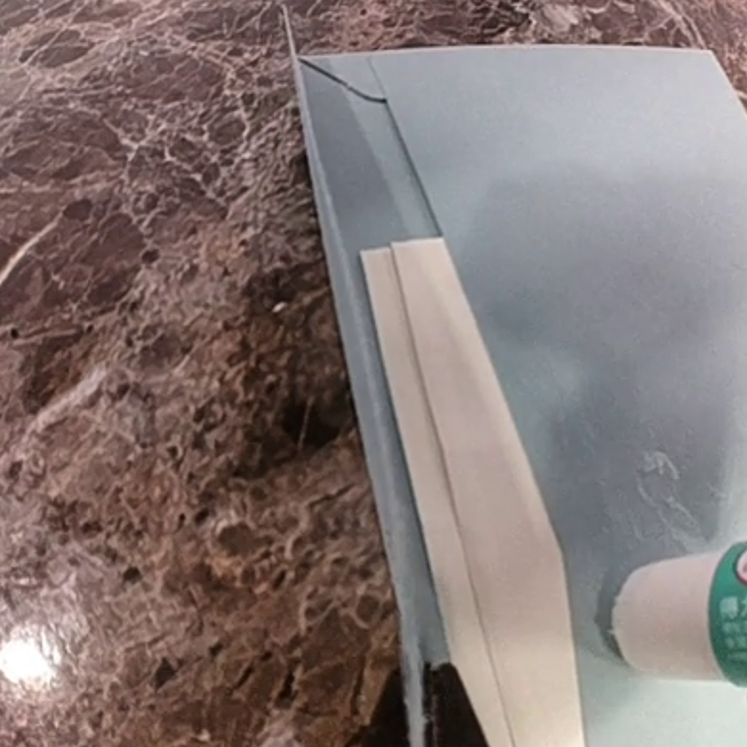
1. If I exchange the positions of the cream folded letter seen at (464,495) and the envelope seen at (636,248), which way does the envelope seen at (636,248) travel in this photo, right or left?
Left.
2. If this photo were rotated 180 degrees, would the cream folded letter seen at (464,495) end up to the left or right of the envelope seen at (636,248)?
Right.
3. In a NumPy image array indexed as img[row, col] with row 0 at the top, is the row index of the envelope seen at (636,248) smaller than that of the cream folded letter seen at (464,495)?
Yes.
